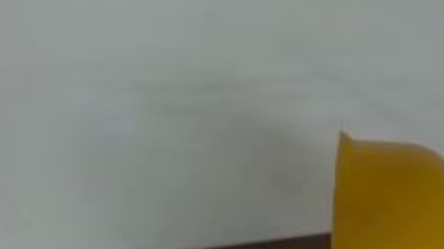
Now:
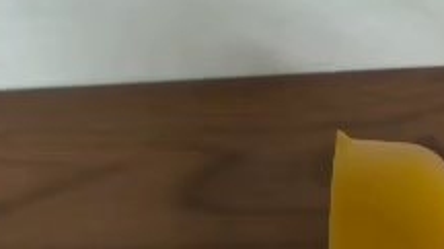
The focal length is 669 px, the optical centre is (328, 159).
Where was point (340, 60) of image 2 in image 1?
hidden
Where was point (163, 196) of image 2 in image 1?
out of view
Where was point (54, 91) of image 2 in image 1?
out of view
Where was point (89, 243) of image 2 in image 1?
out of view
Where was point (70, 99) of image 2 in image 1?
out of view
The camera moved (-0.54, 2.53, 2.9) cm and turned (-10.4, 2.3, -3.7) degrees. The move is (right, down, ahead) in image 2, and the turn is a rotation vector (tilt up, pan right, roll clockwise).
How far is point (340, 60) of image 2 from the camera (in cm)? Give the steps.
Match in image 1: hidden, so can't triangulate
Estimated depth ≈ 49.3 cm
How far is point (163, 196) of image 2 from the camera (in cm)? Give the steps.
Match in image 1: out of view, so can't triangulate
Estimated depth ≈ 42.0 cm
